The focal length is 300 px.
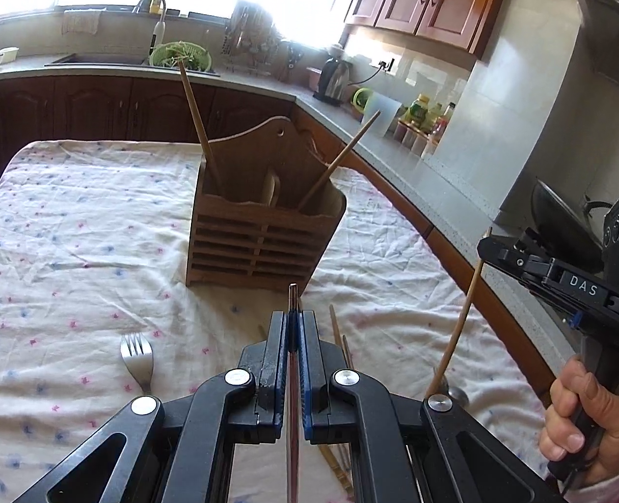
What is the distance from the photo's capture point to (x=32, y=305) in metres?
0.204

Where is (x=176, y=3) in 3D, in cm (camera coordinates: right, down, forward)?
(-71.8, -138.8, 114.7)

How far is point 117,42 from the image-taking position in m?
1.088

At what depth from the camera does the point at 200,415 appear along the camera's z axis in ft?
0.195

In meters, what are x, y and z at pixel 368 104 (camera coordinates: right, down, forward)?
(0.238, -0.565, 1.066)

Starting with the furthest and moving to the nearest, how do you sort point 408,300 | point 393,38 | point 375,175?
point 393,38
point 375,175
point 408,300

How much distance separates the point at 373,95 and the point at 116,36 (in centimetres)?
138.5

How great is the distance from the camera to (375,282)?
0.450m

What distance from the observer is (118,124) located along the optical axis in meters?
0.996

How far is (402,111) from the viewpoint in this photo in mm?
1296

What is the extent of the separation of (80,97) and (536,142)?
5.325 feet

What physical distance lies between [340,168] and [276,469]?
0.648 metres

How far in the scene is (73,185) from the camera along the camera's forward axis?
0.359 meters

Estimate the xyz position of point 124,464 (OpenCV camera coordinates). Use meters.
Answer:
(-0.035, 0.042, 0.040)

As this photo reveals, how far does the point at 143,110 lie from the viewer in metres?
1.014

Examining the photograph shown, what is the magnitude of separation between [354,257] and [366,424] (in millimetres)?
423

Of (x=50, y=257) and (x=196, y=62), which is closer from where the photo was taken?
(x=50, y=257)

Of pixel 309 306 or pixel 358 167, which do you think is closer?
pixel 309 306

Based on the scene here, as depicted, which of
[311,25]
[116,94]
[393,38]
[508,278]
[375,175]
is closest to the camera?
[508,278]

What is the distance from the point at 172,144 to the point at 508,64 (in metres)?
1.022

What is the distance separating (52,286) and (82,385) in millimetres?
121

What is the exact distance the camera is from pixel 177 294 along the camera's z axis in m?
0.302

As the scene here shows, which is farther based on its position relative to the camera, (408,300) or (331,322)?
(408,300)
